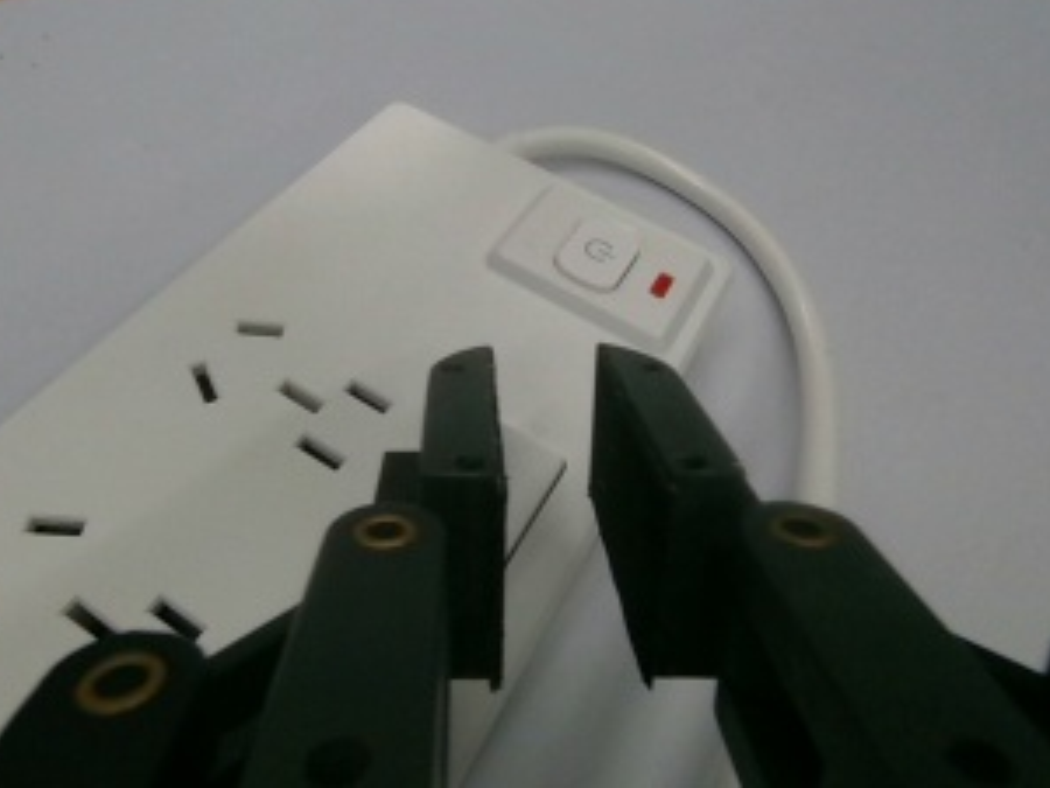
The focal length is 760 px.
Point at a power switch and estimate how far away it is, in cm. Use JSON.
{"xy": [596, 253], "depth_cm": 14.7}
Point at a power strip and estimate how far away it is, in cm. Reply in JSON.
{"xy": [134, 513], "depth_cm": 11.0}
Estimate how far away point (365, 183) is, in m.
0.155
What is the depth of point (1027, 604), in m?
0.144
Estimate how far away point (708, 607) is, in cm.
7.5
